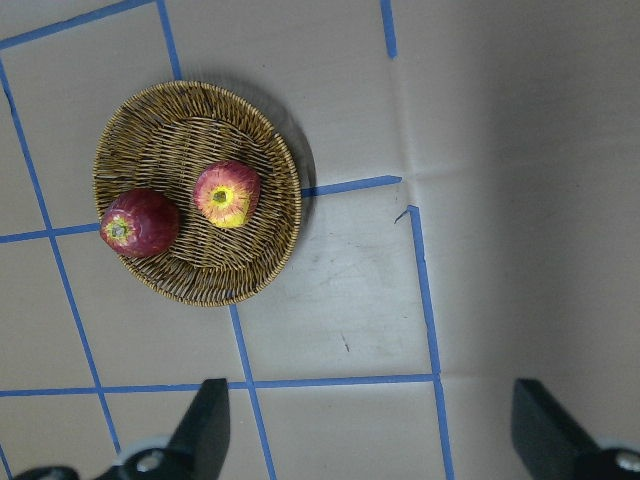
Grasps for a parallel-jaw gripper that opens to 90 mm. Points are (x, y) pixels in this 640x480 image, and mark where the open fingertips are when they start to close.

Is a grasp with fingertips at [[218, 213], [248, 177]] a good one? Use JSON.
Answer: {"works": false, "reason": "too_narrow"}

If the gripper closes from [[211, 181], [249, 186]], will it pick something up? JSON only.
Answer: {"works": false, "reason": "too_narrow"}

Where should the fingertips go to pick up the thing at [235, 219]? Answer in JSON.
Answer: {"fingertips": [[215, 153], [245, 233]]}

